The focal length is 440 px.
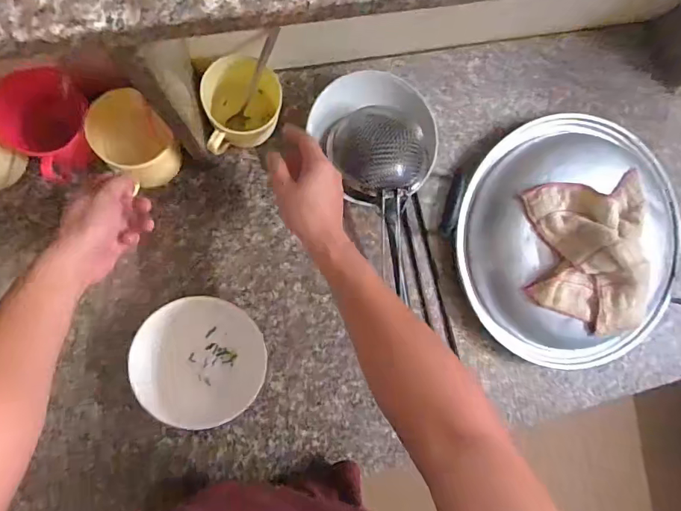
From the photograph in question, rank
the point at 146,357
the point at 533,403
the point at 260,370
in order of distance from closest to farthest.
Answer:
the point at 146,357 → the point at 260,370 → the point at 533,403

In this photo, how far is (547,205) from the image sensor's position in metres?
0.63

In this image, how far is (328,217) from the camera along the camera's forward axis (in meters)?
0.49

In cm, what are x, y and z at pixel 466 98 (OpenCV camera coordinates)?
(20.0, -24.8, 70.4)

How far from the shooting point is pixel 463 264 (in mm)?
673

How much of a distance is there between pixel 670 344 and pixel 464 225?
45.7 centimetres

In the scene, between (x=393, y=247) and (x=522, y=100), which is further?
(x=522, y=100)

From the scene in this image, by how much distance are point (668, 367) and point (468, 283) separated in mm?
429

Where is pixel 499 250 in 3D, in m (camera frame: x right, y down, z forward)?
(0.234, -0.007, 0.654)

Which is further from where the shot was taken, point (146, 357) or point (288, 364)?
point (288, 364)

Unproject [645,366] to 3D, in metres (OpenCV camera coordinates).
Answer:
(0.533, 0.194, 0.775)

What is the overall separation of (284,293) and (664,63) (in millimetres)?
706

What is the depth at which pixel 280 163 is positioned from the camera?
0.51 m

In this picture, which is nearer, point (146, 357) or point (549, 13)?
point (146, 357)

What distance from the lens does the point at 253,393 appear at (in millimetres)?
642

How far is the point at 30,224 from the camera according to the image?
0.61 meters

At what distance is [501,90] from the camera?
2.307ft

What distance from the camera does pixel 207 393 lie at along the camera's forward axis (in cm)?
62.3

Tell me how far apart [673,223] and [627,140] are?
0.17 m

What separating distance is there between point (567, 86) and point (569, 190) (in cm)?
21.4

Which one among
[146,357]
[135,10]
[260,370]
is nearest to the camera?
[135,10]

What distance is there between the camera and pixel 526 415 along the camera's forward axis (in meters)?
0.72

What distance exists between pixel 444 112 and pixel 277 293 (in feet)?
1.26
